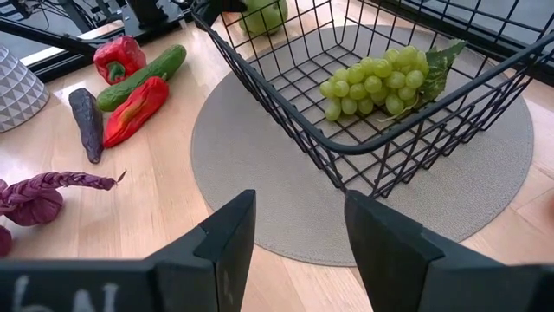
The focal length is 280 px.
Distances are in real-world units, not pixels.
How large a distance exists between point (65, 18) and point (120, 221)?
2.867 meters

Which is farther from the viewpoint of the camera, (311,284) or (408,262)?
(311,284)

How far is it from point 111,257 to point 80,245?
0.046m

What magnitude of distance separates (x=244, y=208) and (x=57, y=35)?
2.201 feet

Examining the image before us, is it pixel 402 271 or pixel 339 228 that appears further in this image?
pixel 339 228

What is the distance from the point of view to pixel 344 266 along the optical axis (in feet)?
0.706

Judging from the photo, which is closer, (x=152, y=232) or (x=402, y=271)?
(x=402, y=271)

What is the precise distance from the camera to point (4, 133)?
1.542 ft

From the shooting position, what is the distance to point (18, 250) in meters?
0.296

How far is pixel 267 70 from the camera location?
1.348 feet

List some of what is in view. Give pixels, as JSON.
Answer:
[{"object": "basket", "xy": [382, 170]}]

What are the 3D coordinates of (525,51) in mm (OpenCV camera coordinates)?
(141, -61, 158)

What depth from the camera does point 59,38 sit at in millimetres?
540

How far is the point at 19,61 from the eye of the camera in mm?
481

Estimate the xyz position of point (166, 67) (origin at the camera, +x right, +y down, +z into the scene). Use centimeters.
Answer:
(-18.0, -14.4, 44.2)

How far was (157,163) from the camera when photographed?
33.8 cm

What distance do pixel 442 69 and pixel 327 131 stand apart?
12.2 cm

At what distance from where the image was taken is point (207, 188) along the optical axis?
29.4 cm
